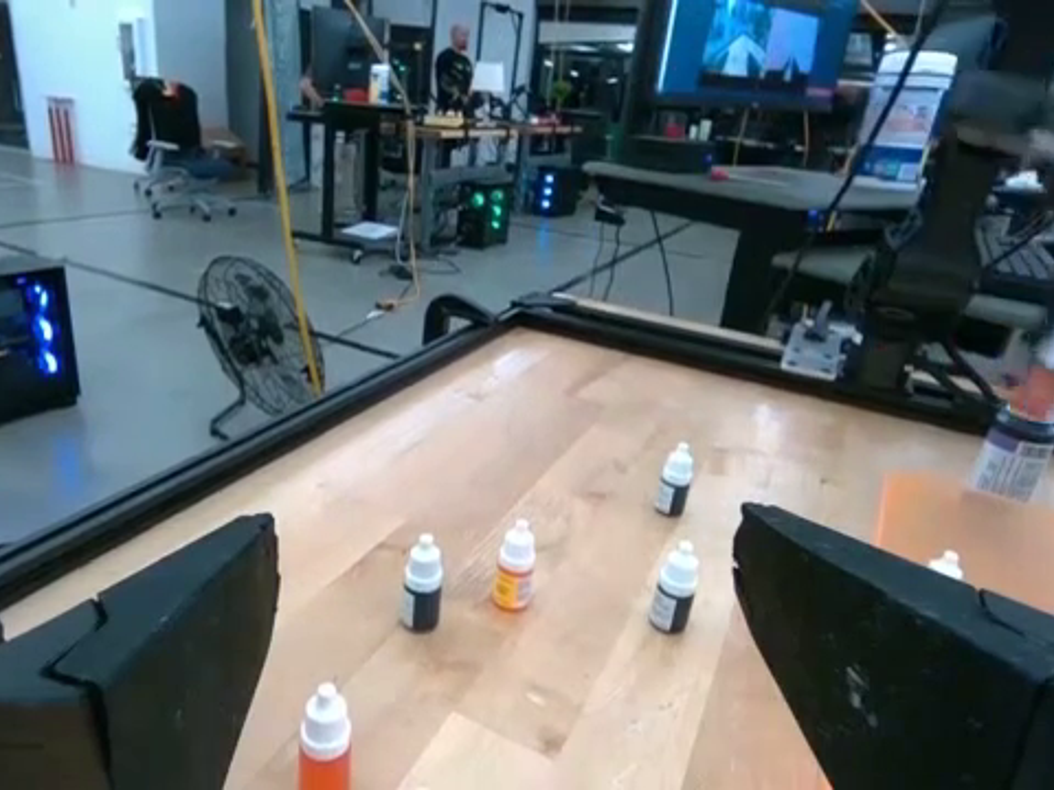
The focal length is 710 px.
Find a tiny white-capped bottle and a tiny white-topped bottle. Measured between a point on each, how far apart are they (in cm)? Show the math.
Tiny white-capped bottle: pixel (677, 584), depth ≈ 35.4 cm
Tiny white-topped bottle: pixel (677, 475), depth ≈ 45.9 cm
Difference across the image ≈ 5.7 cm
Depth difference = 45.9 − 35.4 = 10.5 cm
Total distance = √(difference across the image² + depth difference²) = √(5.7² + 10.5²) = 11.9 cm
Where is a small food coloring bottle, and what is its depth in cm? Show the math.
Position in the image: (514, 551)
Opposite edges: (509, 610), (525, 520)
Span in pixels = √((525 − 509)² + (610 − 520)²) = 91 px
Real span ≈ 4.8 cm
Distance from the camera = focal length × real span ÷ span in pixels = 710 × 4.8 ÷ 91 = 37.5 cm
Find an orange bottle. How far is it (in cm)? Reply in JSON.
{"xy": [326, 734], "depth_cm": 25.3}
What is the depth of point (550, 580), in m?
0.399
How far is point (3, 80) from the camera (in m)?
4.982
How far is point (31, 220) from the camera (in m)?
4.040
